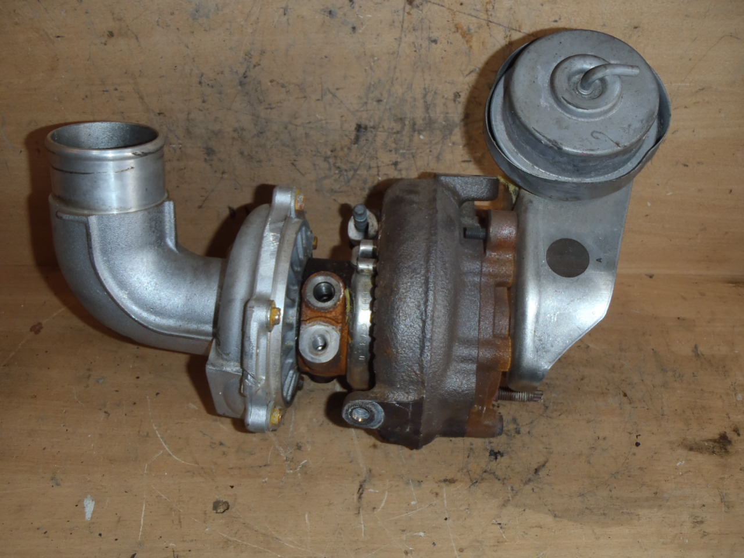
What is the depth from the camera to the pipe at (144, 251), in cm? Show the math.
Opposite edges: (75, 123), (190, 353)
Real size across the line of sight ≈ 13.7 cm
Size in pixels = √((190 − 75)² + (353 − 123)²) = 257 px
Focal length ≈ 820 px
Depth = focal length × real size / size in pixels = 820 × 13.7 / 257 = 43.7 cm
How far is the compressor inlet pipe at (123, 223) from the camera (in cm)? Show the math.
Opposite edges: (83, 122), (198, 354)
Real size across the line of sight ≈ 13.8 cm
Size in pixels = √((198 − 83)² + (354 − 122)²) = 259 px
Depth = focal length × real size / size in pixels = 820 × 13.8 / 259 = 43.7 cm
